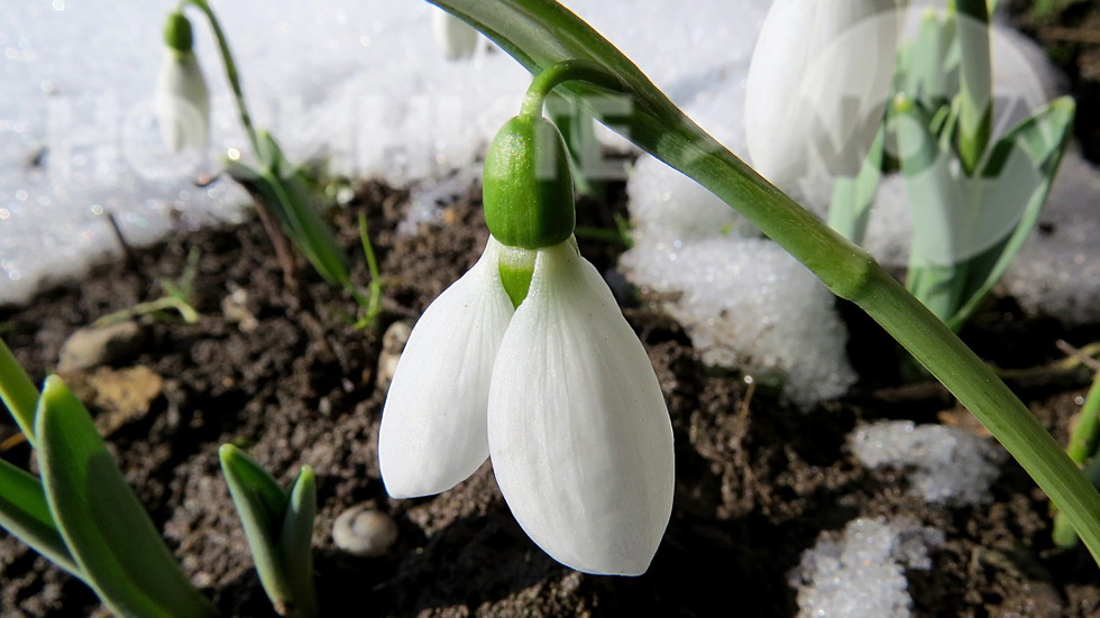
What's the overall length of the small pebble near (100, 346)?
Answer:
approximately 0.8 inches
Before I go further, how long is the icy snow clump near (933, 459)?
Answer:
approximately 1.1 inches
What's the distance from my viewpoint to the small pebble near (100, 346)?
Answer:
approximately 10.7 inches
